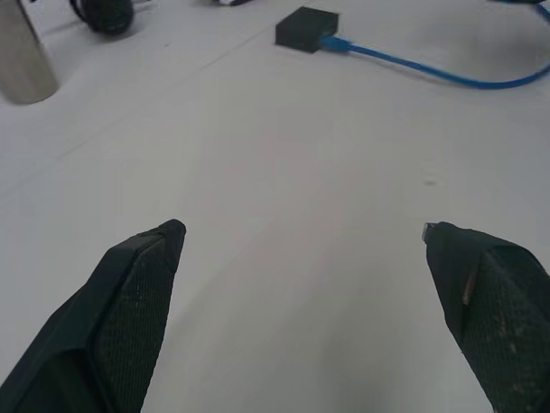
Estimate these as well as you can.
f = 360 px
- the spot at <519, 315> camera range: 6.2 cm
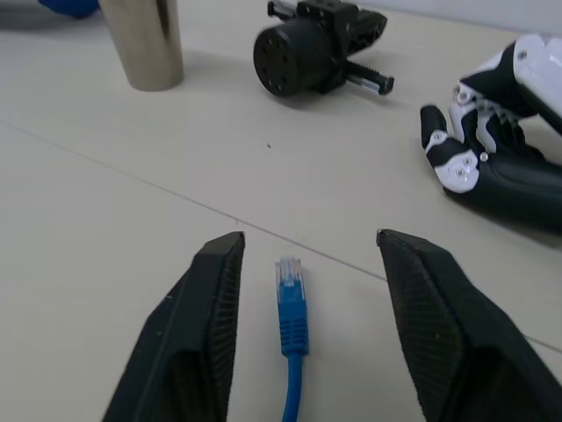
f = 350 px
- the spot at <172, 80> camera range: 28.8 cm
